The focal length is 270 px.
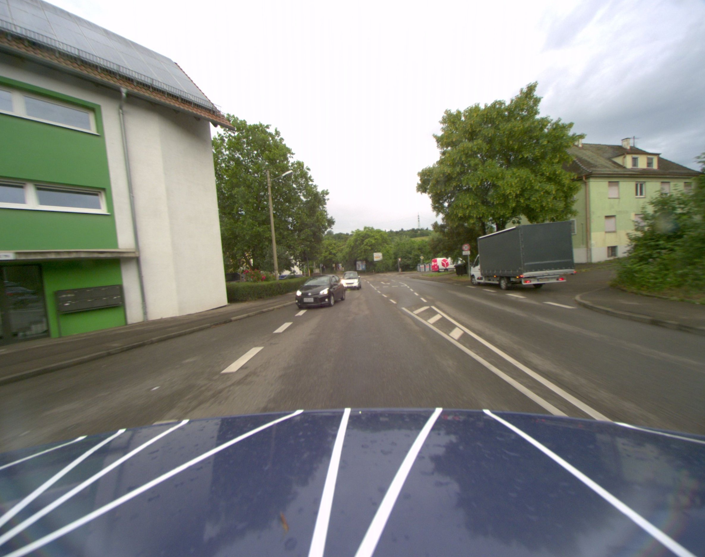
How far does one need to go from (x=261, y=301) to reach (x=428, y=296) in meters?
10.1

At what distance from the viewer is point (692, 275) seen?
312 inches

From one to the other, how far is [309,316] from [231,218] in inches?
864

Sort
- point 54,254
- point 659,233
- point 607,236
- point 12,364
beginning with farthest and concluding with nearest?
point 607,236 → point 659,233 → point 54,254 → point 12,364

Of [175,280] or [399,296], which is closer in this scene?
[175,280]

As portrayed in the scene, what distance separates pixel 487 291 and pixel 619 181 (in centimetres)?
1913

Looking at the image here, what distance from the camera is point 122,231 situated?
31.7 ft

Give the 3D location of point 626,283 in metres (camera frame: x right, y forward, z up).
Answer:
(11.24, 11.29, -0.21)

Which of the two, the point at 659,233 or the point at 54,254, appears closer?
the point at 54,254

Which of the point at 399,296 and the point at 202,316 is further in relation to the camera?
the point at 399,296

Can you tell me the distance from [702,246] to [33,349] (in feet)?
62.6

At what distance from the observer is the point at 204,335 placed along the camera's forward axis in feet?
28.0

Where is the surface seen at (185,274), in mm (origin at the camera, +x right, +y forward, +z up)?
(-7187, 11474, 171)

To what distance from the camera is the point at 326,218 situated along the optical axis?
32.7 metres

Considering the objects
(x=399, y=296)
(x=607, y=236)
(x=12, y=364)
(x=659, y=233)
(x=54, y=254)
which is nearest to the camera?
(x=12, y=364)

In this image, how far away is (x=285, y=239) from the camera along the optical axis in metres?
26.6

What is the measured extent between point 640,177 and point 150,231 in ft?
120

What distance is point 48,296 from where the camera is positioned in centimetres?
823

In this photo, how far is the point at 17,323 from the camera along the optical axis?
940 centimetres

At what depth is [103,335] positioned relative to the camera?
8.93m

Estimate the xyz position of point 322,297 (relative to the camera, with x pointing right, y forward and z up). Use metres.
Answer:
(-1.34, 11.98, -0.85)

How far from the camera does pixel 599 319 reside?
7681mm

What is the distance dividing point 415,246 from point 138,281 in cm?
6458
